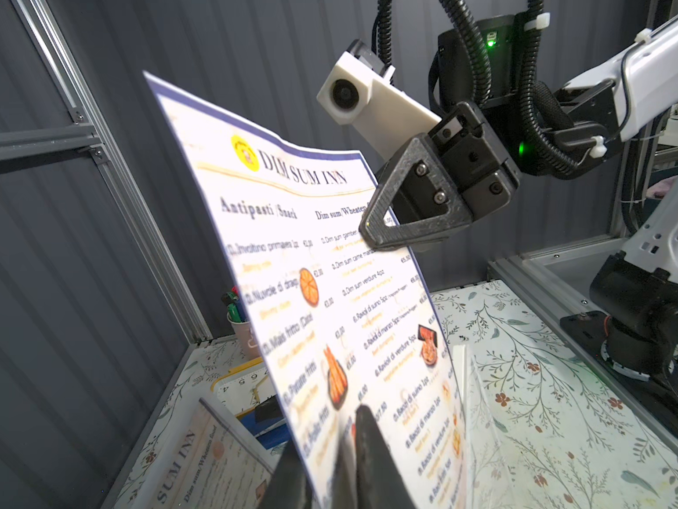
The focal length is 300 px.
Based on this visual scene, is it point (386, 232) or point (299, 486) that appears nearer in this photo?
point (299, 486)

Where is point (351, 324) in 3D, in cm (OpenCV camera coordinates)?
(0.5, 2.8, 12.7)

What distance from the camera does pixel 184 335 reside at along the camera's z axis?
0.710 m

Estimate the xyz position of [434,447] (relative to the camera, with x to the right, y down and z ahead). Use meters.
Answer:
(0.045, 0.086, 0.142)

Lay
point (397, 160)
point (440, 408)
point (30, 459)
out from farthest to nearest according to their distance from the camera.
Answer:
point (30, 459), point (397, 160), point (440, 408)

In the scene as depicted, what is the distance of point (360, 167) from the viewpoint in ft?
0.610

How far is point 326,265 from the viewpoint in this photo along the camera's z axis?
0.126 meters

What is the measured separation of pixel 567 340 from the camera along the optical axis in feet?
1.584

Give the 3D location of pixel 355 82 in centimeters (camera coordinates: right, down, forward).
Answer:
(1.1, -11.3, 20.6)

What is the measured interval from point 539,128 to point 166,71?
57.6 centimetres

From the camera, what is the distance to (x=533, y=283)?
609mm

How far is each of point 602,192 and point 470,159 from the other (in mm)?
660

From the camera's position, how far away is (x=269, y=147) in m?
0.113

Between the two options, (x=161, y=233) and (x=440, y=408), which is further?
(x=161, y=233)

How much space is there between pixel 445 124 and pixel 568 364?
1.402 ft

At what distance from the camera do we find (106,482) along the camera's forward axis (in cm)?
44.6

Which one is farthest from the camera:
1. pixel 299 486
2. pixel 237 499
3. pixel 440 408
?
pixel 237 499

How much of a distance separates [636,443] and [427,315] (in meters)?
0.373

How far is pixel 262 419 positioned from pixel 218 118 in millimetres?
429

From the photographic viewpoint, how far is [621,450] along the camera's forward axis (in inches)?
13.55

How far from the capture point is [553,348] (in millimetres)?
474

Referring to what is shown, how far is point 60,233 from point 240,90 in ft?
1.192

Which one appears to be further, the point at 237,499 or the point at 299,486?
the point at 237,499
